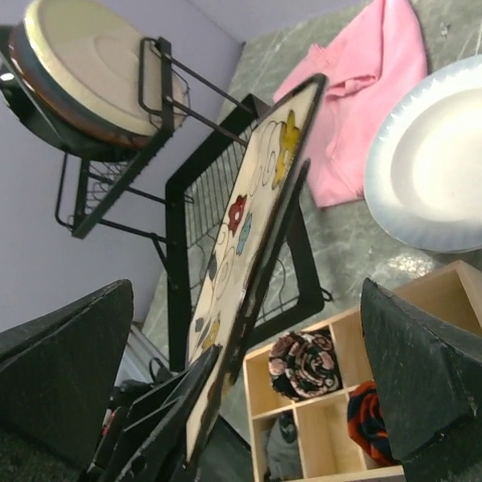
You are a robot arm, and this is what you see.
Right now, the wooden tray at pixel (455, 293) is 33 cm from the gripper tips.
